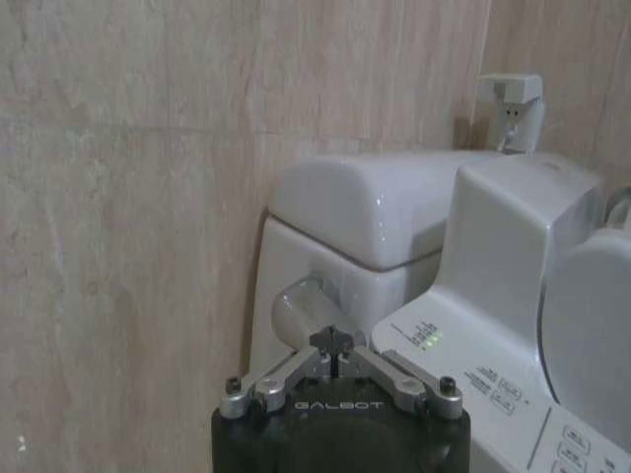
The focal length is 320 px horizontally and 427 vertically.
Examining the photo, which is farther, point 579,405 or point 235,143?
point 235,143

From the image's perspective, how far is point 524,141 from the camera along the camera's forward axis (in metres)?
0.730

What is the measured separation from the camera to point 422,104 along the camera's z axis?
24.69 inches

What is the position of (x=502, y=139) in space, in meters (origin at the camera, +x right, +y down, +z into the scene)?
(0.432, -0.183, 0.750)

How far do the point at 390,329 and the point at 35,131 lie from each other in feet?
0.878

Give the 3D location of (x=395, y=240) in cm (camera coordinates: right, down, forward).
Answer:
(6.4, -0.1, 27.0)

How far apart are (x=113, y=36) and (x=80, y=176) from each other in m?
0.086

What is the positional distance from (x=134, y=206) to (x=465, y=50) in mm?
735

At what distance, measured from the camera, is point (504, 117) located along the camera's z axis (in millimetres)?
743

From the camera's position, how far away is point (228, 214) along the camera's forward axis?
351 mm

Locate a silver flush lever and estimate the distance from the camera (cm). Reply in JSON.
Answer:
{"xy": [294, 308], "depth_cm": 25.7}

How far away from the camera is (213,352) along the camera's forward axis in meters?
0.364

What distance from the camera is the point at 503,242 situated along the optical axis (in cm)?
21.6

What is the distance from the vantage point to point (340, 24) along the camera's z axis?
42.6 cm

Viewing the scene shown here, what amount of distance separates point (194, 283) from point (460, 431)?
0.285 meters

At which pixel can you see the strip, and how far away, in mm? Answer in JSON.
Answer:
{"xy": [493, 378], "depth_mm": 185}

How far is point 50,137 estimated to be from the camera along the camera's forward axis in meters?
0.231

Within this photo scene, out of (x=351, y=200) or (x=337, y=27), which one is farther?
(x=337, y=27)

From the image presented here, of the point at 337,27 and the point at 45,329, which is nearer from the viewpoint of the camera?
the point at 45,329
